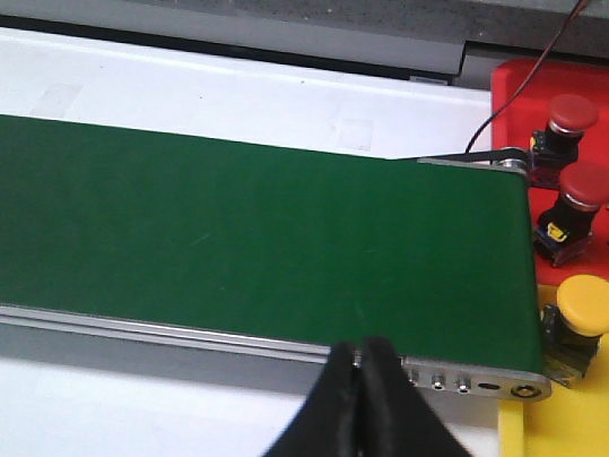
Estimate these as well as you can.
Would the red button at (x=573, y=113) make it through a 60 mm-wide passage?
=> yes
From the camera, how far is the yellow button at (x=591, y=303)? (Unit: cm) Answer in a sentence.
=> The yellow button at (x=591, y=303) has a depth from the camera of 31.5 cm.
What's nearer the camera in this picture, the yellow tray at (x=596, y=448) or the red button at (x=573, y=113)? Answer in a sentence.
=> Comparing the yellow tray at (x=596, y=448) with the red button at (x=573, y=113), the nearer to the camera is the yellow tray.
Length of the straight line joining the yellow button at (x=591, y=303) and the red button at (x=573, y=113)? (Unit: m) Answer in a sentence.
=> Going straight from the yellow button at (x=591, y=303) to the red button at (x=573, y=113) covers 0.167 m.
